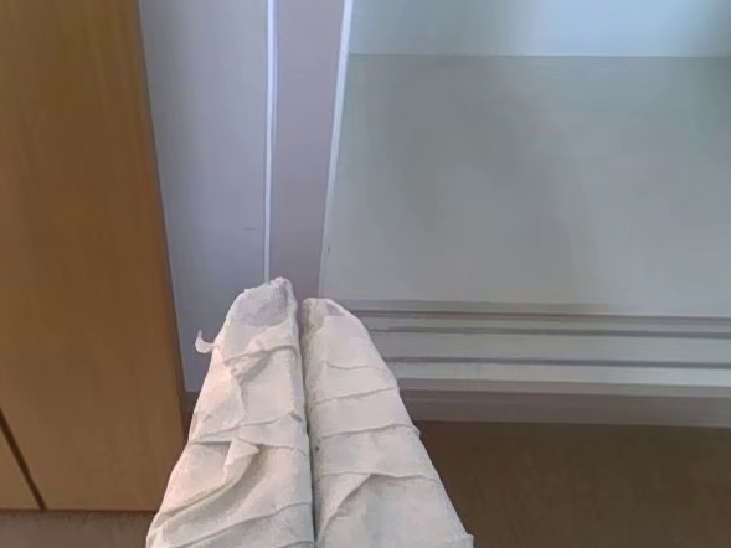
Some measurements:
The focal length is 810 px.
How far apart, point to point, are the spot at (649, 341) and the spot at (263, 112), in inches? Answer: About 22.5 in.
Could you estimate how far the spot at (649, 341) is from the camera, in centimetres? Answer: The camera is 96.5 cm from the spot at (649, 341).
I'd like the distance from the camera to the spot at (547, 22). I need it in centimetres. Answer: Estimated at 126.8 cm.
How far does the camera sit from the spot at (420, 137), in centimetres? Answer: Close to 114.9 cm.
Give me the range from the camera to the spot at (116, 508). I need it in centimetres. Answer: It's roughly 79.8 cm from the lens.
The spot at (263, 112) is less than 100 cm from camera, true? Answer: yes
